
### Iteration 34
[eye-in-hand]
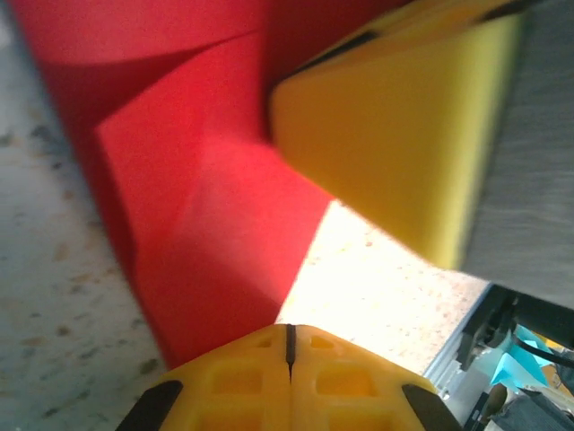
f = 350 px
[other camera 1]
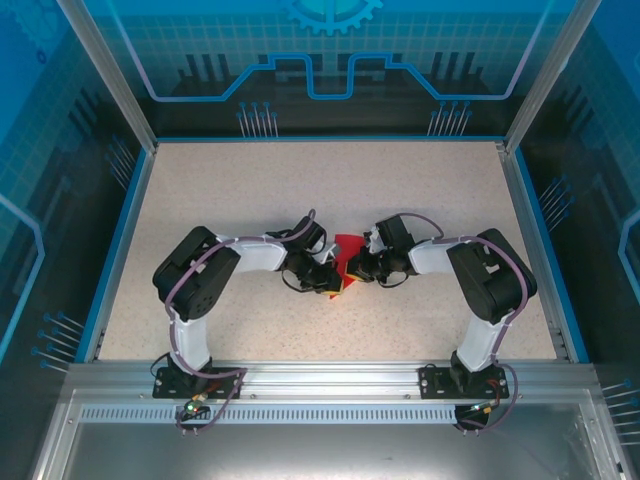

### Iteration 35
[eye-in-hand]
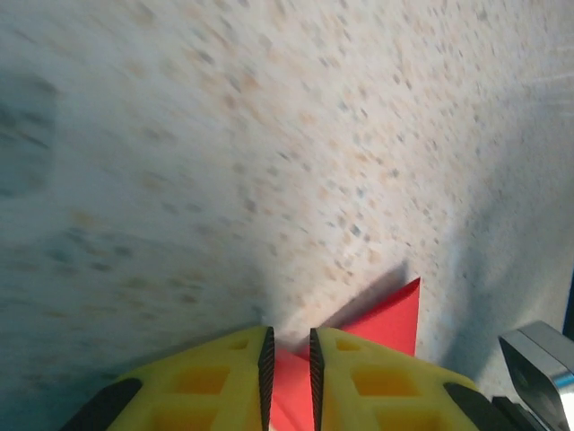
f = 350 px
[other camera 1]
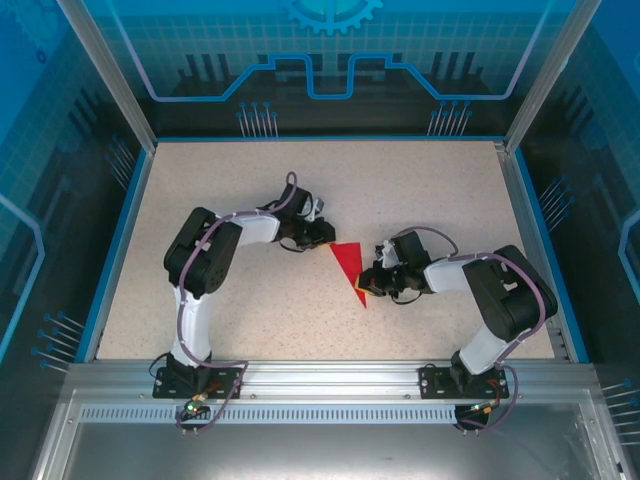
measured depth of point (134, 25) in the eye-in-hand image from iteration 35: 0.062 metres
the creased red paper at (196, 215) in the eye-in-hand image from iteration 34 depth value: 0.065 metres
